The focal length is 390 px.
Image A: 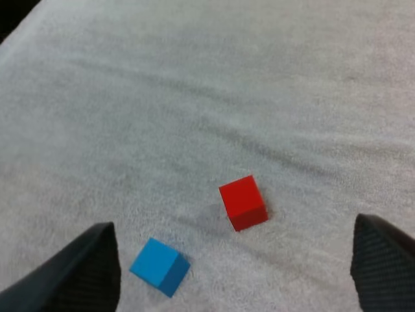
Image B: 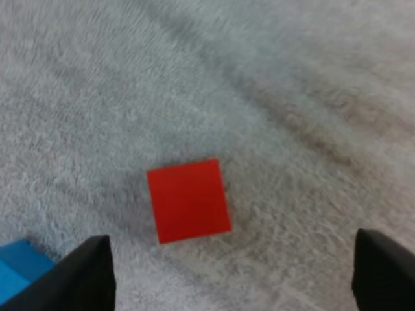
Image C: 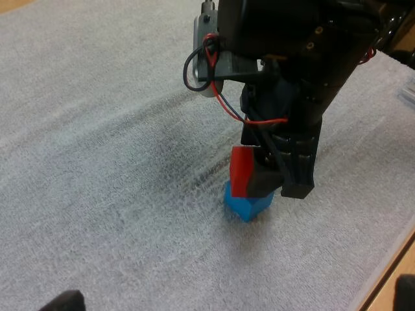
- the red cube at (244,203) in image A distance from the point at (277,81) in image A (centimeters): 20.2
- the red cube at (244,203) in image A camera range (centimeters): 40.1
